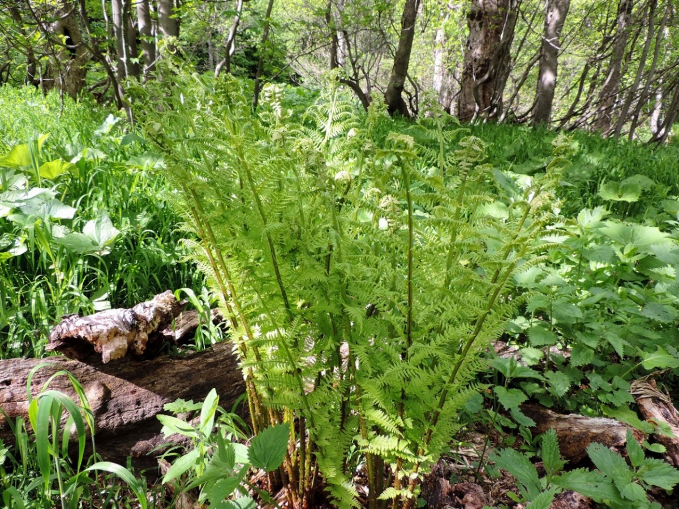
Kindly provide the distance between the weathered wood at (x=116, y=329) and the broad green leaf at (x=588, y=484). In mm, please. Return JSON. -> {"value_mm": 868}
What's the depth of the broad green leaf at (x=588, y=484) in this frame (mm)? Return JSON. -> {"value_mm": 848}
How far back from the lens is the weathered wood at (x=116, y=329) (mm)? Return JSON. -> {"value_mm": 1067}
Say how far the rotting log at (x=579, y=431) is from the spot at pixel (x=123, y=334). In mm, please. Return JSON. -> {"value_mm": 919}
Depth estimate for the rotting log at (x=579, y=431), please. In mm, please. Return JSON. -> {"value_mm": 1094}
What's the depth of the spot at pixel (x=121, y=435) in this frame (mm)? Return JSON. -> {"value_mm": 1132}
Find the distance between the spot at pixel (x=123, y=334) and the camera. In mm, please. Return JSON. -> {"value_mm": 1080}
